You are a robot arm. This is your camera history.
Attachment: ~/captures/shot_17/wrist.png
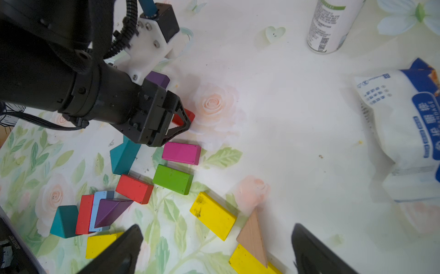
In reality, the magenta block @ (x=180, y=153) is 2.8cm wide.
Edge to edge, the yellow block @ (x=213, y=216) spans 3.2cm.
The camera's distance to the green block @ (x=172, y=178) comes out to 23.6cm.
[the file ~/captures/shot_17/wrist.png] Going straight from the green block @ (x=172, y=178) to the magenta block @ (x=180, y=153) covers 3.8cm.
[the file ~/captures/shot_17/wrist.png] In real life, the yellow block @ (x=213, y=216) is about 5.9cm long.
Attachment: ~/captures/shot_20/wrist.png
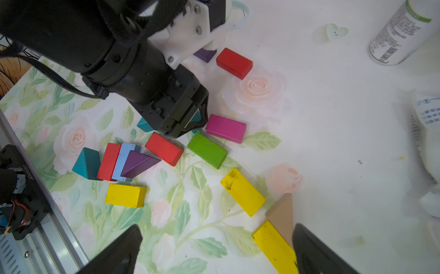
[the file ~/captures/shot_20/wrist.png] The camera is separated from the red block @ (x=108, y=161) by 26.4cm.
